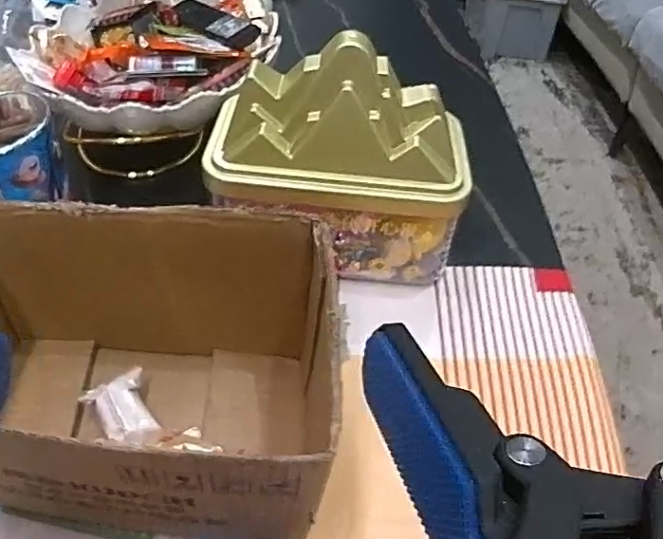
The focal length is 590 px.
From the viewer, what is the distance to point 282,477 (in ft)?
0.791

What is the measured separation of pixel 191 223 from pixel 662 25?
112.5 centimetres

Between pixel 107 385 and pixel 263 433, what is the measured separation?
10.9 cm

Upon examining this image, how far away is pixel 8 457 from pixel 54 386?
0.475ft

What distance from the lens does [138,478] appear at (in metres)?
0.246

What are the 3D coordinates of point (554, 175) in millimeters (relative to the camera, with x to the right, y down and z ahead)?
(521, -193, 1271)

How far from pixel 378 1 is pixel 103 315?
30.09 inches

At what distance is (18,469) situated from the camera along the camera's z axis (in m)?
0.252

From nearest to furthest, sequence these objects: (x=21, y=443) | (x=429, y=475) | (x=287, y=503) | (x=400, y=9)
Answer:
(x=429, y=475)
(x=21, y=443)
(x=287, y=503)
(x=400, y=9)

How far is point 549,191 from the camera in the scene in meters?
1.228

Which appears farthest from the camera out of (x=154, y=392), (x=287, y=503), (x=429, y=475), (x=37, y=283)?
(x=154, y=392)

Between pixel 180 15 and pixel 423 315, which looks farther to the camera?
pixel 180 15

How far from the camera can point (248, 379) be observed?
408 millimetres

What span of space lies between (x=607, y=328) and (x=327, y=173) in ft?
2.557

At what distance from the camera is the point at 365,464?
38.8cm

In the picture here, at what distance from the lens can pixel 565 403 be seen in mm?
429

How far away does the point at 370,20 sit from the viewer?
862 millimetres

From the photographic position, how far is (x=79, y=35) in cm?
57.4

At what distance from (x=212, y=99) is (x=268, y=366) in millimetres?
239

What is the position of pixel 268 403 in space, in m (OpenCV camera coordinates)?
(-0.040, 0.093, 0.399)

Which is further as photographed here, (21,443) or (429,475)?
(21,443)

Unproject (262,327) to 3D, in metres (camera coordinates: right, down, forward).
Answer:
(-0.046, 0.040, 0.398)

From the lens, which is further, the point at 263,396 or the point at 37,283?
the point at 263,396
